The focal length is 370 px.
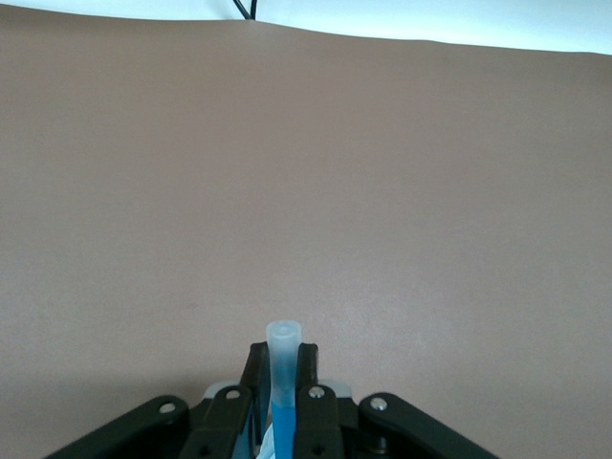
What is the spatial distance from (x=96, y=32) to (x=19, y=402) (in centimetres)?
36.6

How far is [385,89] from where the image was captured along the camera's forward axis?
0.399 meters

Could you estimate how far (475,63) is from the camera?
0.419 metres

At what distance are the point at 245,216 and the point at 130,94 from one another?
181 millimetres

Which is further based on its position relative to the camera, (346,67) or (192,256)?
(346,67)

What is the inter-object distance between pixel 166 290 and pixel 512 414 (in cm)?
30.5

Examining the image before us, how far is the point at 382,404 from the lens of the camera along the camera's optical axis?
108mm

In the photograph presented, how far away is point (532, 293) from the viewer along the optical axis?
1.098 ft

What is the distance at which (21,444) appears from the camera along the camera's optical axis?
271mm

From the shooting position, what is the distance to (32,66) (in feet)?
1.245

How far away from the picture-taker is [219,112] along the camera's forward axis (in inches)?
14.80

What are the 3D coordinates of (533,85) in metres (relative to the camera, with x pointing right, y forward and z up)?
(0.254, 0.414, 0.164)

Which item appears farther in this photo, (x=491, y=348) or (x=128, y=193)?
(x=128, y=193)

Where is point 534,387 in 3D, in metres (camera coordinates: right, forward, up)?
(0.190, 0.308, -0.132)

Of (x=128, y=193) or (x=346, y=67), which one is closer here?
(x=128, y=193)

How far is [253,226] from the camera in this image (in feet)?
1.111

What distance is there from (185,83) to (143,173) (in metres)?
0.110

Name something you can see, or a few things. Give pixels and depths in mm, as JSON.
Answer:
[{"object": "blue marker", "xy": [285, 376], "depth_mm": 150}]
